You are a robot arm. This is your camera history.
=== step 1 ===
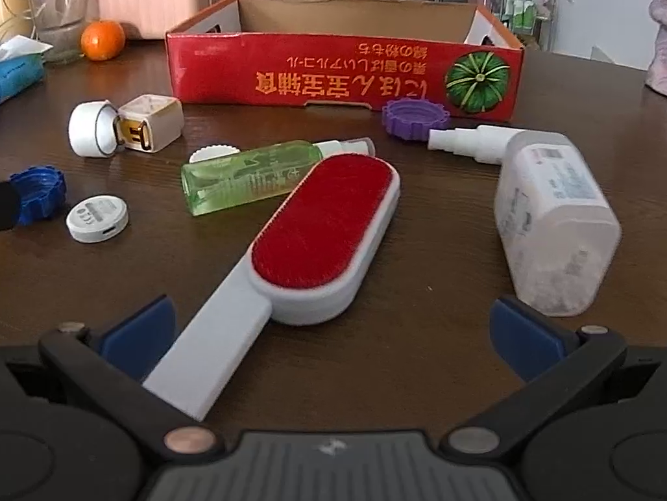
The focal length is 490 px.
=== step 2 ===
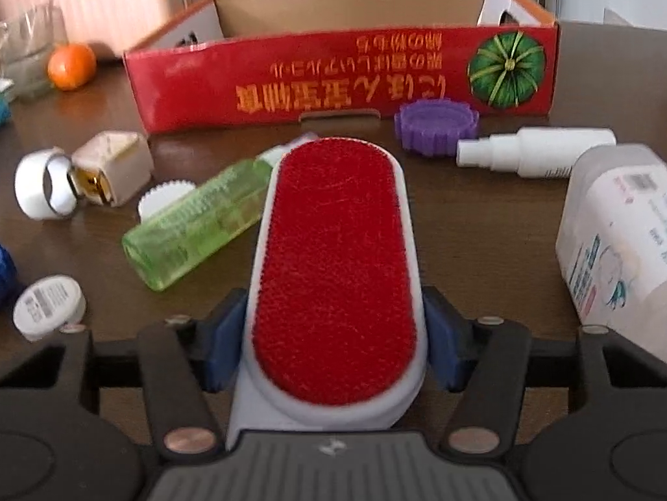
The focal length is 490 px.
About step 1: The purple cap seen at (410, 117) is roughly 5.4 centimeters across.
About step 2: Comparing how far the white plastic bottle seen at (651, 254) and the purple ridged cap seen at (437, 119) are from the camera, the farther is the purple ridged cap.
